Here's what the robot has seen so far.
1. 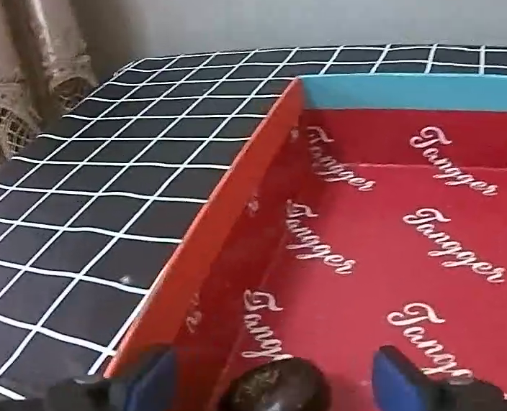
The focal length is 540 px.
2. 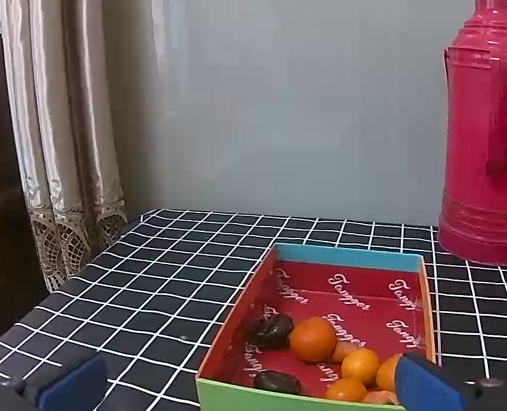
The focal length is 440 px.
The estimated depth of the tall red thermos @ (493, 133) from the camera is 450 mm.
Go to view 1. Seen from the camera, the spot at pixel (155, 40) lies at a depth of 613 mm.
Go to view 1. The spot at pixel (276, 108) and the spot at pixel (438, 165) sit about 99 mm from each other.
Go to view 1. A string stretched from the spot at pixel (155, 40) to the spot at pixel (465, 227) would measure 477 mm.
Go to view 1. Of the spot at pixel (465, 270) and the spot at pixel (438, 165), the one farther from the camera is the spot at pixel (438, 165).
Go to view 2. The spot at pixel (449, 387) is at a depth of 92 mm.
